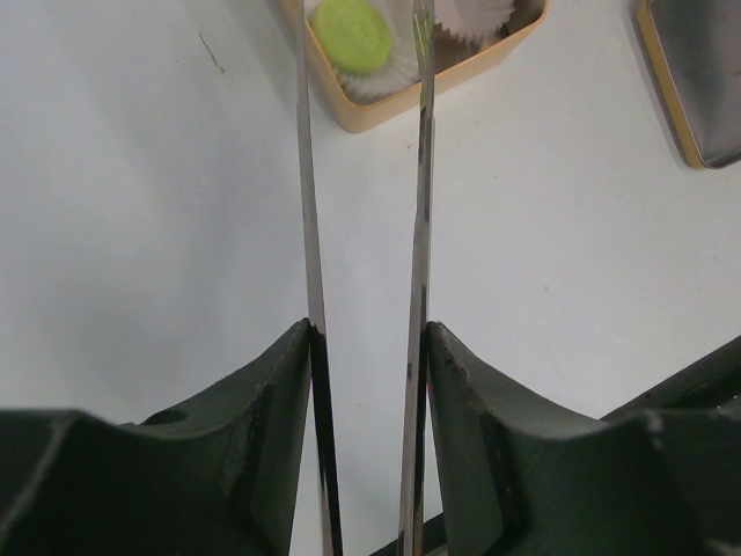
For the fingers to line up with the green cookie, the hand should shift 1.0 centimeters to the left.
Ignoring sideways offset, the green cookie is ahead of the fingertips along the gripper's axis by 18.0 centimeters.
